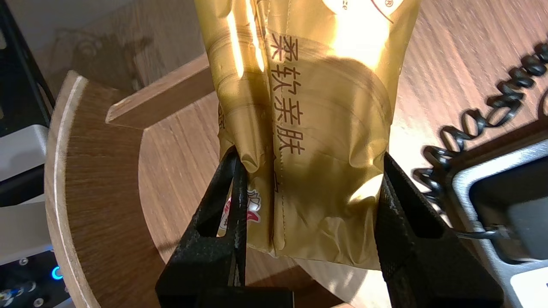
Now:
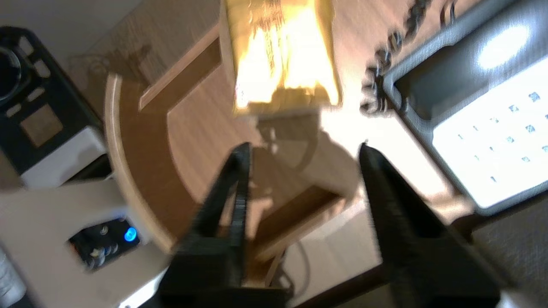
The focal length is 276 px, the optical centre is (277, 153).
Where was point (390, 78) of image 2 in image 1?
[462, 177]
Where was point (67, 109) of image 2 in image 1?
[17, 95]
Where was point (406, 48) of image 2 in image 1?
[487, 135]
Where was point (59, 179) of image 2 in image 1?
out of view
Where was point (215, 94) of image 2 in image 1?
[209, 120]
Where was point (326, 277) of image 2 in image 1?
out of view
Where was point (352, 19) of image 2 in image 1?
[417, 77]
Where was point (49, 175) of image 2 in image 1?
out of view
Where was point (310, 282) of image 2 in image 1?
out of view
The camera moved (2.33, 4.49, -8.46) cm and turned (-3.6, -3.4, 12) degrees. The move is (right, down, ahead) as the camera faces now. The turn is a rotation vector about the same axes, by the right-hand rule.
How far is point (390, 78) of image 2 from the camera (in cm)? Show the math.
Match in image 1: (462, 177)
Lens distortion: small
Without the rotation = (462, 177) rotated by (3.6, 3.4, -12) degrees = (486, 118)
Disparity in x = 486 - 390 = 96 px
Pixels from centre = 486 - 277 = 209 px
Depth = (focal length * move right - pixels from centre * move ahead) / disparity = (276 * 2.33 - 209 * (-8.46)) / 96 = (643.08 - (-1768.14)) / 96 = 2411.22 / 96 = 25.1 cm
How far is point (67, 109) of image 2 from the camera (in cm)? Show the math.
Match in image 1: (17, 95)
Lens distortion: small
Without the rotation = (17, 95) rotated by (3.6, 3.4, -12) degrees = (36, 132)
Disparity in x = 36 - 67 = -31 px
Pixels from centre = 36 - 277 = -241 px
Depth = (focal length * move right - pixels from centre * move ahead) / disparity = (276 * 2.33 - (-241) * (-8.46)) / (-31) = (643.08 - 2038.86) / (-31) = -1395.78 / (-31) = 45.0 cm
